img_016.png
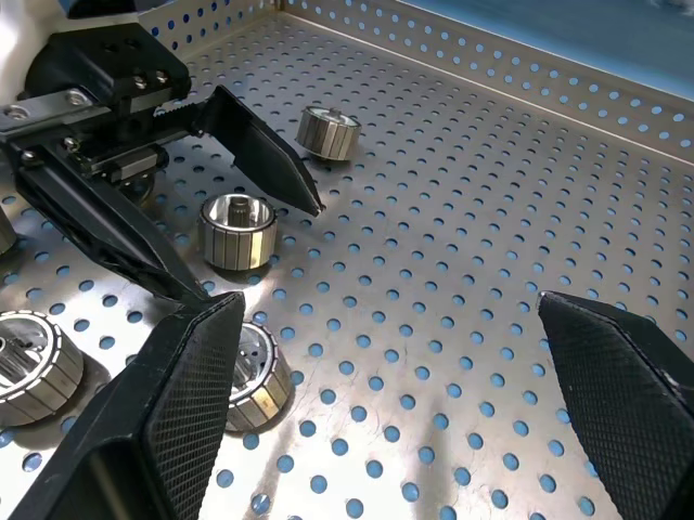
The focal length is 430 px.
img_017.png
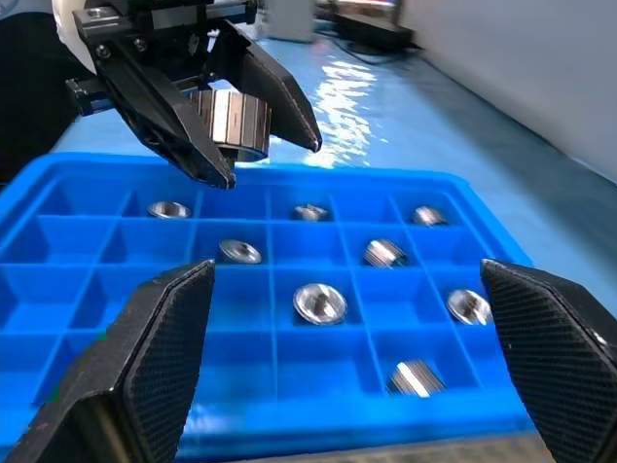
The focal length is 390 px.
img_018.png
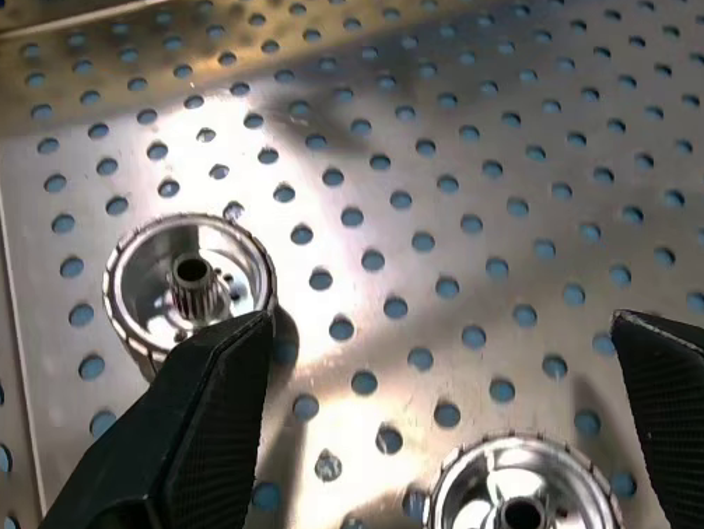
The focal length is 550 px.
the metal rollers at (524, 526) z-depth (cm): 10.4
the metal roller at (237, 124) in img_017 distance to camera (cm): 13.5
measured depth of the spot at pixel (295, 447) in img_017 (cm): 14.6
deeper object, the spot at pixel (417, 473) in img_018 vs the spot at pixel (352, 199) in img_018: spot at pixel (352, 199) in img_018
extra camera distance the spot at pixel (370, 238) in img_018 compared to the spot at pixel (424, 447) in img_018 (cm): 2.7
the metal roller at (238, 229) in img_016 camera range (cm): 19.0
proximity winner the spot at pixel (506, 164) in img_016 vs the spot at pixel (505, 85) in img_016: spot at pixel (506, 164) in img_016
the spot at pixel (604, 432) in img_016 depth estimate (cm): 7.5
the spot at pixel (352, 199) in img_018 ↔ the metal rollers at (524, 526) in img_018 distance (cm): 9.7
